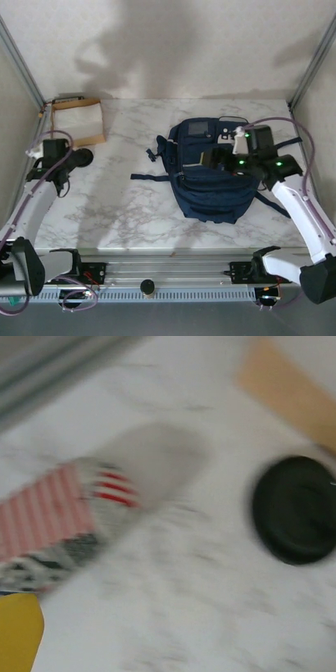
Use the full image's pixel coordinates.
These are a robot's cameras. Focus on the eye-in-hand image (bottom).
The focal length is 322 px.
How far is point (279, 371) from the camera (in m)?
0.237
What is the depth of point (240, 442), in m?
0.264
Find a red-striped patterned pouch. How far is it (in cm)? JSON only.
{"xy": [46, 524], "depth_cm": 18.7}
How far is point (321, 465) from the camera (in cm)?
25.5
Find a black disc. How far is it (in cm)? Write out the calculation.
Pixel: (299, 509)
Edges: (299, 456), (299, 565)
Span in pixels = 565 - 456 = 109 px
Real span ≈ 8.6 cm
Distance from the camera = focal length * real span / span in pixels = 322 * 8.6 / 109 = 25.4 cm
